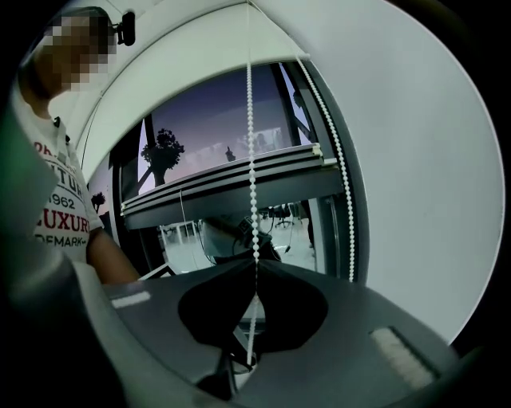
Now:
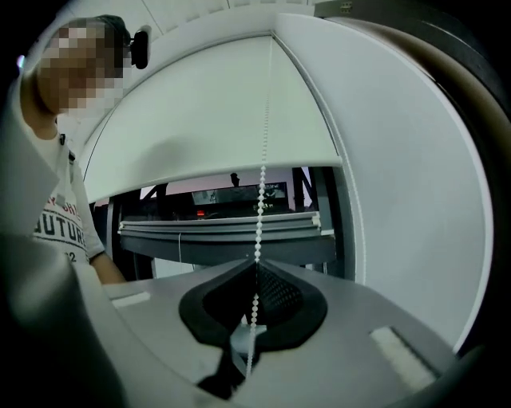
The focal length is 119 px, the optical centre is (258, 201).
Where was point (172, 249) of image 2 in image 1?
[174, 211]
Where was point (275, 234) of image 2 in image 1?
[275, 169]
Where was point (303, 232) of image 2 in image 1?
[303, 163]
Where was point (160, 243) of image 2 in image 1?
[161, 208]
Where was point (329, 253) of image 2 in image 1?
[335, 185]
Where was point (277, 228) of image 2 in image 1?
[276, 162]
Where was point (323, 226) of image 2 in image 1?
[325, 155]
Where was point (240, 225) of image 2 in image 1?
[238, 166]
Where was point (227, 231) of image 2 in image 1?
[226, 175]
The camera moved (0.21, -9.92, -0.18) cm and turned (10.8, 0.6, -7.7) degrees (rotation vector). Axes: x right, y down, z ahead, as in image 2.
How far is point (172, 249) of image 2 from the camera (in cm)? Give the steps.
Match in image 1: (174, 211)
Lens distortion: too large to triangulate
Depth by eye ≈ 32.3 cm
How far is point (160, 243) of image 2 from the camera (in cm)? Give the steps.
Match in image 1: (161, 208)
Lens distortion: too large to triangulate
Depth by eye ≈ 33.2 cm
